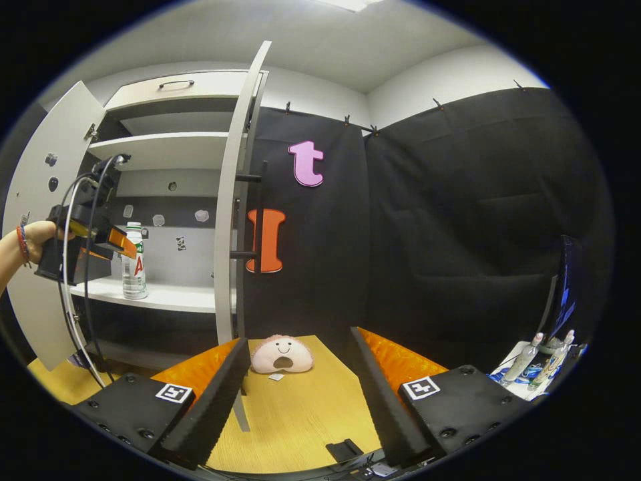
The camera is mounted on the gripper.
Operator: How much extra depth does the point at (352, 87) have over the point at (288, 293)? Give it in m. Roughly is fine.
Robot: 0.67 meters.
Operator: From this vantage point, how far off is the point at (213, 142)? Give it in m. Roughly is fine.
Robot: 0.43 meters.
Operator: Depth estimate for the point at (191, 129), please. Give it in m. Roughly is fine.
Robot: 0.53 meters.
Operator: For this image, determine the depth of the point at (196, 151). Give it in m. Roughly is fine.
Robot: 0.46 meters.
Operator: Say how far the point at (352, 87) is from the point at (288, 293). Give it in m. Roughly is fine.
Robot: 2.07 meters.
